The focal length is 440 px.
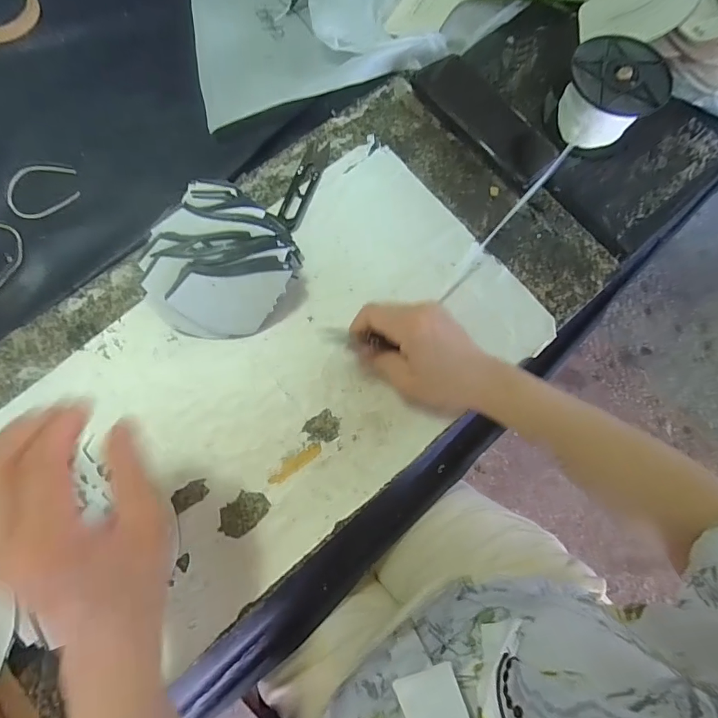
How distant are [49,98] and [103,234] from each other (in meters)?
0.17

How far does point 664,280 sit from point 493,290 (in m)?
1.25

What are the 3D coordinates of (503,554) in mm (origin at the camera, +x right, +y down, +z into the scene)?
(154, 208, 467)

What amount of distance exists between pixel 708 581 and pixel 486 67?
0.50 m

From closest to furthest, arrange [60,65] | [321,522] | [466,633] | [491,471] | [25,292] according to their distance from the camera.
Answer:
[466,633] → [321,522] → [25,292] → [60,65] → [491,471]

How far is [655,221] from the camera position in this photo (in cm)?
45.3

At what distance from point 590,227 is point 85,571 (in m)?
0.49

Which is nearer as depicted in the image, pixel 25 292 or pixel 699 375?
pixel 25 292

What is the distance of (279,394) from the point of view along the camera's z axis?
1.231 feet

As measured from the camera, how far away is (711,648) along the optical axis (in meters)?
0.21

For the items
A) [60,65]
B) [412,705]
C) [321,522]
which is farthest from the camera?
[60,65]

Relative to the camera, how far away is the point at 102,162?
1.407 feet

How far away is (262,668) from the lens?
1.493 ft

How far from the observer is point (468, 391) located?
335 mm

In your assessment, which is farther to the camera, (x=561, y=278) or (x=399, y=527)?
(x=399, y=527)

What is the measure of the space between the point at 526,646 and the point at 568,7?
615 mm

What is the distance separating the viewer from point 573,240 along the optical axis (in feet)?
1.41

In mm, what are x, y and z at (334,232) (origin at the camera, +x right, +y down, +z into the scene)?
(-23, -118, 410)

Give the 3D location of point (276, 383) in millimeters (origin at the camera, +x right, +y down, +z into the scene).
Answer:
(-71, 21, 377)

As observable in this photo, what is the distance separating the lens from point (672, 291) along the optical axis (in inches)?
53.36

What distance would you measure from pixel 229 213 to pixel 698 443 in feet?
4.63

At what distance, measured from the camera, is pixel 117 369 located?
1.214 ft

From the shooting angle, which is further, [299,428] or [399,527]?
[399,527]
